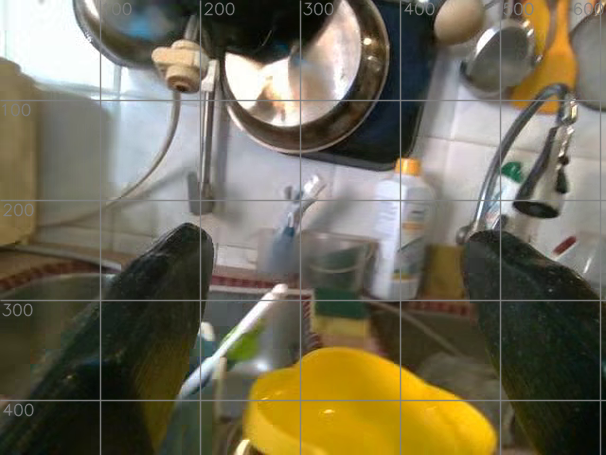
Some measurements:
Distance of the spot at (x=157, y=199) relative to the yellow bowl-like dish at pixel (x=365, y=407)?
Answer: Around 55 cm.
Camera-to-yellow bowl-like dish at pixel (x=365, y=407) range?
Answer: The depth is 25 cm.
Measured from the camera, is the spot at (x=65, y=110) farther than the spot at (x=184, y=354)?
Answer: yes
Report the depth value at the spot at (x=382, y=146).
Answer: I'd estimate 63 cm.
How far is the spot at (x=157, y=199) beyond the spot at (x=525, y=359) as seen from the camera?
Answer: Depth difference is 61 cm.
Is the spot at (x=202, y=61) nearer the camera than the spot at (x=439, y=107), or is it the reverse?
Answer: The nearer one is the spot at (x=202, y=61).
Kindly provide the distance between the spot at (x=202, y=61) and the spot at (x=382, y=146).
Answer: That's roughly 32 cm.
